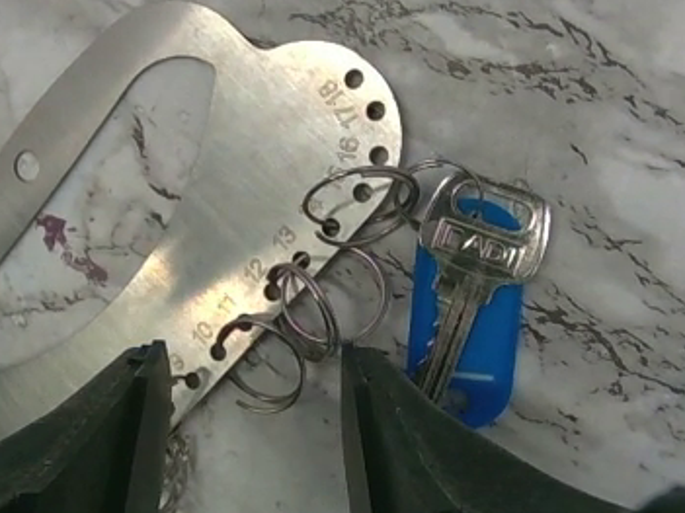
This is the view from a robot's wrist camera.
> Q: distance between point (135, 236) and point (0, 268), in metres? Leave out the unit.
0.042
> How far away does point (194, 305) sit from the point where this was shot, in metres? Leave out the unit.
0.181
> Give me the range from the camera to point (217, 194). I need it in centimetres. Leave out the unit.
17.8
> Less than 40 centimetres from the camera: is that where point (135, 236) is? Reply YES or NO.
YES
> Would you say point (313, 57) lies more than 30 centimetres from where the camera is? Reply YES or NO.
NO
